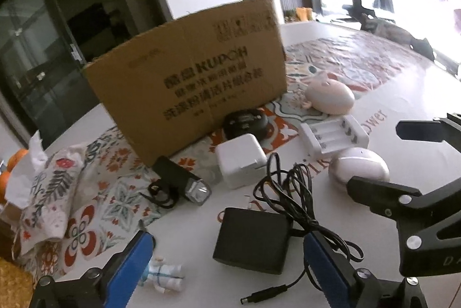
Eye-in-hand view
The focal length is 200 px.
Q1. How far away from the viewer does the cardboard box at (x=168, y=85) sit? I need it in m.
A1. 0.183 metres

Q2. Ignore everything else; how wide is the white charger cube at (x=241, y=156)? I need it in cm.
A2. 4.3 centimetres

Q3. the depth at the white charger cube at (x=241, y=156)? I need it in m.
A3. 0.182 metres

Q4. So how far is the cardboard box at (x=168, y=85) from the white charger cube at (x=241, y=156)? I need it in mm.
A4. 107 millimetres

